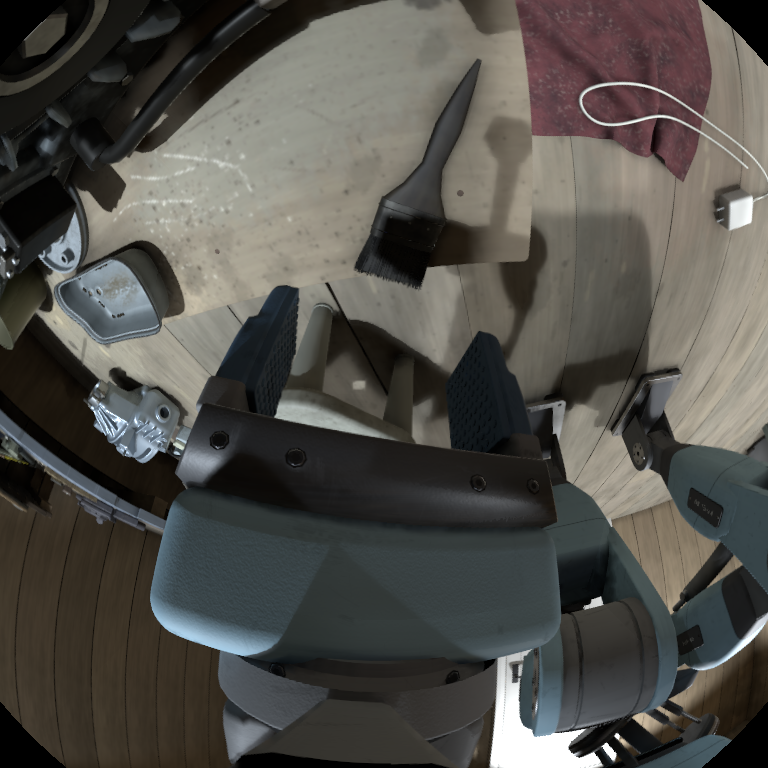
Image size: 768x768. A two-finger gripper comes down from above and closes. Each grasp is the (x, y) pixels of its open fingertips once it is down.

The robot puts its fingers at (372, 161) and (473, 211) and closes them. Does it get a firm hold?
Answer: Yes

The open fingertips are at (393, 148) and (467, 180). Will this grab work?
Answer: Yes

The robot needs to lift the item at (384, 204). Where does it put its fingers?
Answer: [[395, 161], [458, 186]]

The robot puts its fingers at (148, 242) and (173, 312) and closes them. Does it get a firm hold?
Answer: No

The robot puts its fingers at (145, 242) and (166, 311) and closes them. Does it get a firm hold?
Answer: No

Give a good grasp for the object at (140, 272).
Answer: [[121, 241], [170, 272]]

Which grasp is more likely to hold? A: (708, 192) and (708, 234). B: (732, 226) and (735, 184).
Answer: B

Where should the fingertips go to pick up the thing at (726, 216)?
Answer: [[720, 184], [726, 231]]

